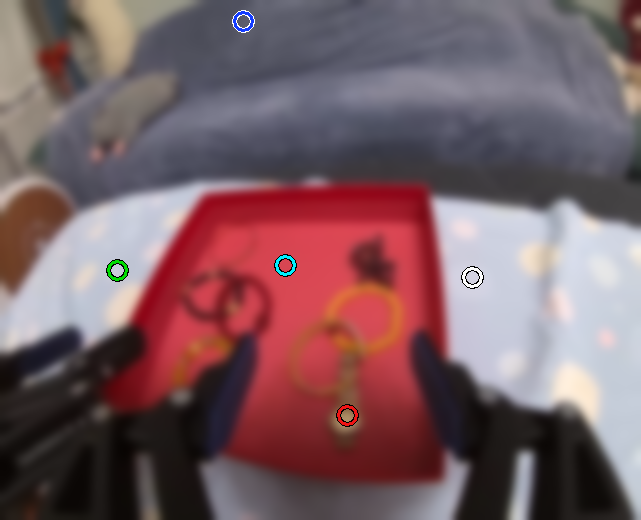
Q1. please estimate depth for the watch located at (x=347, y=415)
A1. 17.5 centimeters

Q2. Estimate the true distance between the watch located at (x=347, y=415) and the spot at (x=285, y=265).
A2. 15.3 centimeters

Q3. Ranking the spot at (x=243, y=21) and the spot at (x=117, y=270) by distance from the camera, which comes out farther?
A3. the spot at (x=243, y=21)

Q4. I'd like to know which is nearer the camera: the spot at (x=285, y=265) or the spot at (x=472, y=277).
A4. the spot at (x=472, y=277)

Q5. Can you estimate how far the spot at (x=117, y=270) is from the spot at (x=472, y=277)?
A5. 41.9 centimeters

